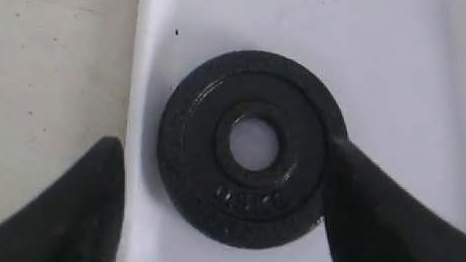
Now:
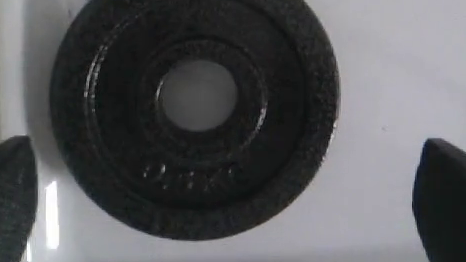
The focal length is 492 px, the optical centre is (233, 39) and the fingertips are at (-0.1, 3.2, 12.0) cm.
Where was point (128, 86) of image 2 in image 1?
[210, 129]
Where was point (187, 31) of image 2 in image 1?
[248, 95]
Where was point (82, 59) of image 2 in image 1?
[183, 108]
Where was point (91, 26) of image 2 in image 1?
[190, 88]
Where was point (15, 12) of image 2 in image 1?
[141, 82]
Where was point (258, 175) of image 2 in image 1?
[295, 200]
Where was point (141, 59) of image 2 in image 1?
[218, 112]
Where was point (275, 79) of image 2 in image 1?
[305, 131]
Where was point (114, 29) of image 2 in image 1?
[204, 90]
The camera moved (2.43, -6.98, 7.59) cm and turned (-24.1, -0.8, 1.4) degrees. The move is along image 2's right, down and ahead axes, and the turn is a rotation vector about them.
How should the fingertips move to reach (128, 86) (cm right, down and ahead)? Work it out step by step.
Same point in image 1: (210, 129)
Lens distortion: small
Corrected for the turn = (210, 129) rotated by (24.1, 0.8, -1.4) degrees = (216, -81)
Parallax in y = -81 - 86 = -167 px
Pixels from centre = -81 - 39 = -120 px
Depth = (focal length * move down - pixels from centre * move ahead) / parallax = (492 * (-6.98) - (-120) * 7.59) / (-167) = (-3434.16 - (-910.8)) / (-167) = -2523.36 / (-167) = 15.1 cm
Right of the camera = (x - centre x) * depth / focal length = (128 - 233) * 15.1 / 492 = -3.2 cm
Down from the camera = (y - centre y) * depth / focal length = (86 - 39) * 15.1 / 492 = 1.4 cm
From the fingertips = (right, down, depth) - fingertips = (-3.2, 1.4, 15.1) - (-0.1, 3.2, 12.0) = (-3.1, -1.8, 3.1) cm
Would closing now pinch that exact spot? no
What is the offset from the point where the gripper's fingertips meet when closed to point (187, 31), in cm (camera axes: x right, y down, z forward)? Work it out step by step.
Same point in image 1: (248, 95)
Lens distortion: small
Corrected for the turn = (248, 95) rotated by (24.1, 0.8, -1.4) degrees = (255, -118)
Parallax in y = -118 - 31 = -149 px
Pixels from centre = -118 - 39 = -157 px
Depth = (focal length * move down - pixels from centre * move ahead) / parallax = (492 * (-6.98) - (-157) * 7.59) / (-149) = (-3434.16 - (-1191.63)) / (-149) = -2242.53 / (-149) = 15.1 cm
Right of the camera = (x - centre x) * depth / focal length = (187 - 233) * 15.1 / 492 = -1.4 cm
Down from the camera = (y - centre y) * depth / focal length = (31 - 39) * 15.1 / 492 = -0.2 cm
From the fingertips = (right, down, depth) - fingertips = (-1.4, -0.2, 15.1) - (-0.1, 3.2, 12.0) = (-1.3, -3.4, 3.1) cm
Would closing now pinch that exact spot? no
